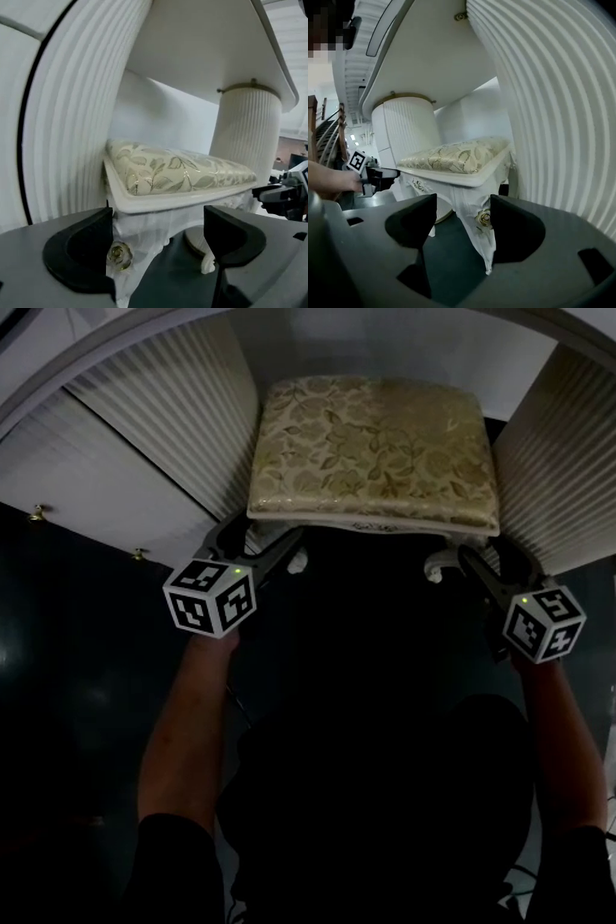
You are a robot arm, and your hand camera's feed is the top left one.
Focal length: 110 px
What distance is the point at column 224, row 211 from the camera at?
6.3 centimeters
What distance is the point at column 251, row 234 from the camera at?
3.6 centimeters
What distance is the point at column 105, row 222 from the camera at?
6.5 centimeters
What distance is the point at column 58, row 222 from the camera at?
4.4 centimeters
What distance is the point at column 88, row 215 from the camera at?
5.8 centimeters
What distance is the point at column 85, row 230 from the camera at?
4.5 centimeters
